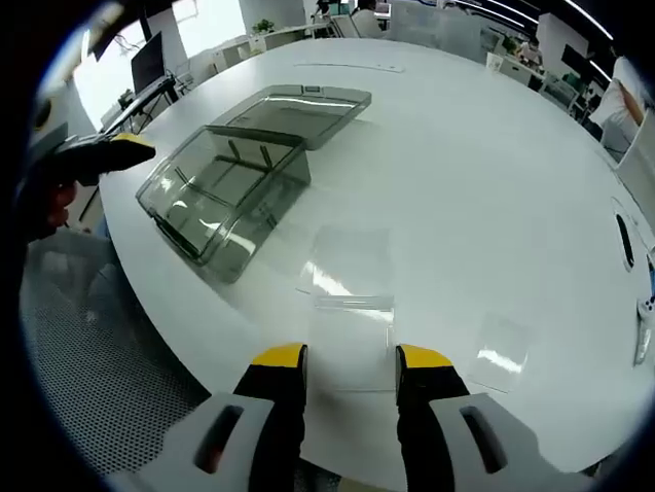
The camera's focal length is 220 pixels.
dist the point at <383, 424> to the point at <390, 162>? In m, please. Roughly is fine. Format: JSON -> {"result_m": 0.21}
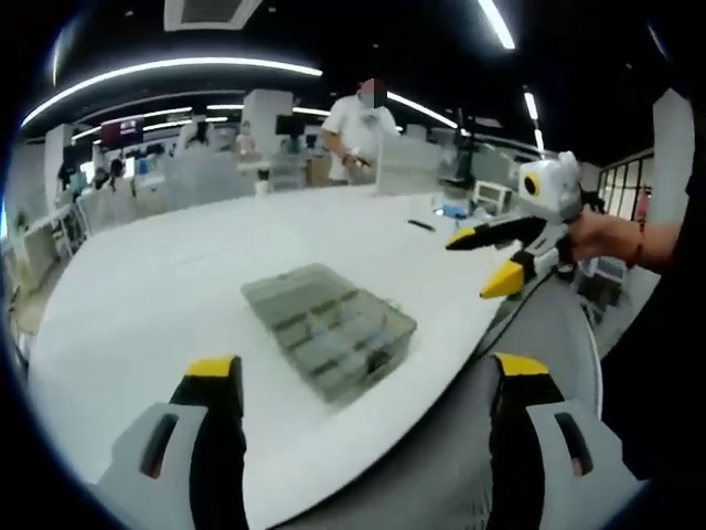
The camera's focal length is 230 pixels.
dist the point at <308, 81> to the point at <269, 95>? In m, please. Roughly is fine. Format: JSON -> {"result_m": 0.89}
